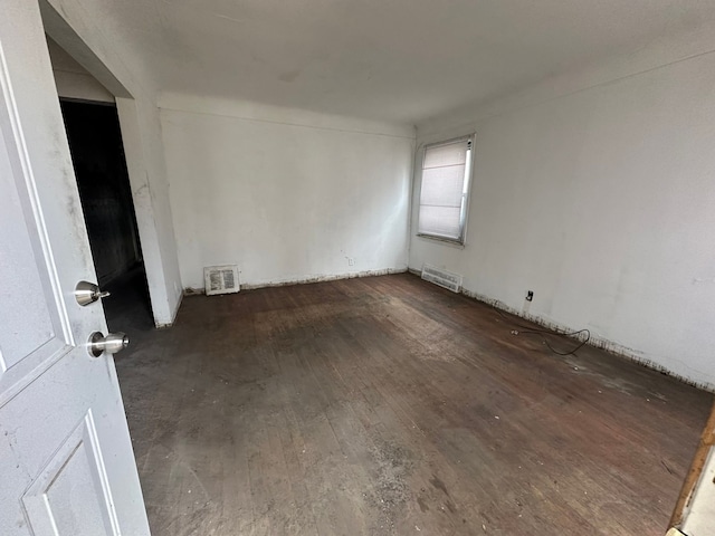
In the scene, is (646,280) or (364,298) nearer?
(646,280)

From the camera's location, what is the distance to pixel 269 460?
1.54 meters

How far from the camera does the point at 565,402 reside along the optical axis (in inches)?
79.7

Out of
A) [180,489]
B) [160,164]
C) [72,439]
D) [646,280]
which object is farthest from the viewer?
[160,164]

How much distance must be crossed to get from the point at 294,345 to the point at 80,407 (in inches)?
81.8

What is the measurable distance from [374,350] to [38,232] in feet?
7.74

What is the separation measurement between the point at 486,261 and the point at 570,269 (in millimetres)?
992

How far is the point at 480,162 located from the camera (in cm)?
377

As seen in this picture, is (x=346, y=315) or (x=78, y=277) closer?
(x=78, y=277)

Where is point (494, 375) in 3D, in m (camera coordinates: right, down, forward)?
(1.07, 0.84, 2.30)

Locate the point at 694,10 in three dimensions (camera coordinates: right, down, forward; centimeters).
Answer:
(213, -163, 186)

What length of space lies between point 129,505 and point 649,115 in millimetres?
3813

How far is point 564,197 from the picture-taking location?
2.91 metres

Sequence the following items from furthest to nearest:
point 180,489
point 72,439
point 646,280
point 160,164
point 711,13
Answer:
point 160,164 → point 646,280 → point 711,13 → point 180,489 → point 72,439

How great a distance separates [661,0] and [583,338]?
257cm

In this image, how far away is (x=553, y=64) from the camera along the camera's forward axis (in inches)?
103

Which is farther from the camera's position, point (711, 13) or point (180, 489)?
point (711, 13)

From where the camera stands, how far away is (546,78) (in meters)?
2.90

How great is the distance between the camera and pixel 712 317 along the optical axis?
2117 mm

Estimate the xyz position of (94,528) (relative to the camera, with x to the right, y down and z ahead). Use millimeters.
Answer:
(-628, 623, 703)

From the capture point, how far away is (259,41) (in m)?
2.32

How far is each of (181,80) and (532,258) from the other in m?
4.23

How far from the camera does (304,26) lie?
2102 millimetres
